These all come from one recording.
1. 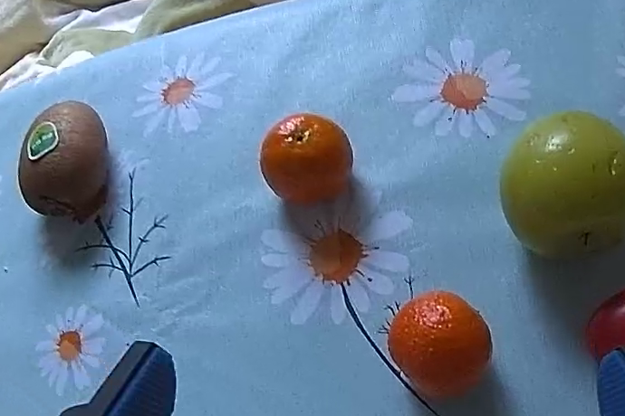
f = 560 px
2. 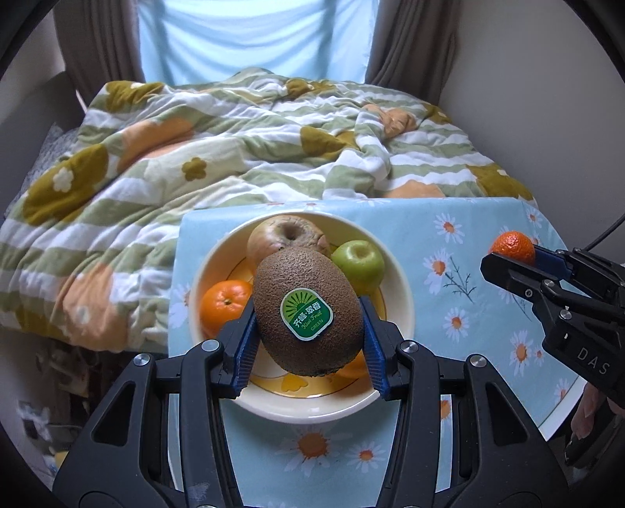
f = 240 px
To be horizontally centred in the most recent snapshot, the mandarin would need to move left.
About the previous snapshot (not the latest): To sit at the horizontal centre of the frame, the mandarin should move left.
